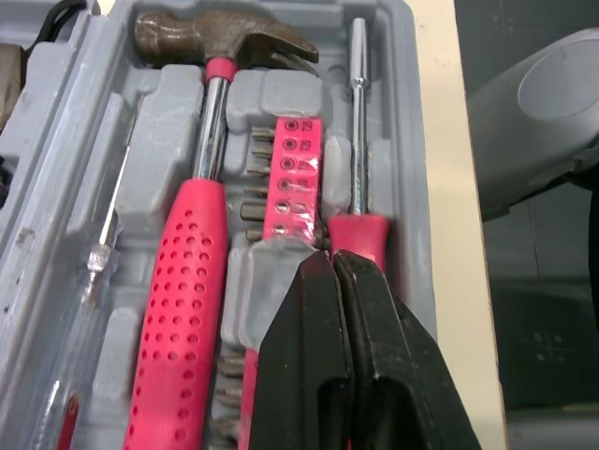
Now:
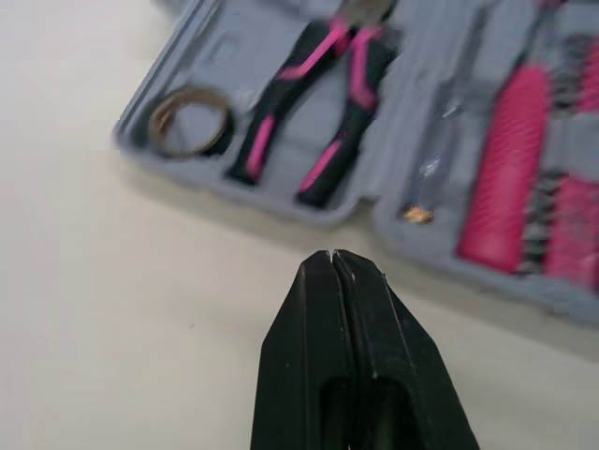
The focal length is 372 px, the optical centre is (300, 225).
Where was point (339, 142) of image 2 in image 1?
out of view
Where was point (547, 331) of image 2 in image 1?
out of view
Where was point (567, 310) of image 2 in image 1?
out of view
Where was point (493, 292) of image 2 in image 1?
out of view
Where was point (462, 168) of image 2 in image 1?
[122, 361]
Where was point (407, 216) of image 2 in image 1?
out of view
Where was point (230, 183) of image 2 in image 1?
out of view
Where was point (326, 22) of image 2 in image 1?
out of view
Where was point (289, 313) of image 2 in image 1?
on the gripper
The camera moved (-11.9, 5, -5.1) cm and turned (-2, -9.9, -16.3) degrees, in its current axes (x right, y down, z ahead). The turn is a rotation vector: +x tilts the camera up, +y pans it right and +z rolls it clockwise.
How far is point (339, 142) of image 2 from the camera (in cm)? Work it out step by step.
Same point in image 1: out of view, so can't triangulate
Estimated depth ≈ 17.1 cm
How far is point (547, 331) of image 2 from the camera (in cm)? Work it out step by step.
Same point in image 1: out of view, so can't triangulate
Estimated depth ≈ 15.5 cm
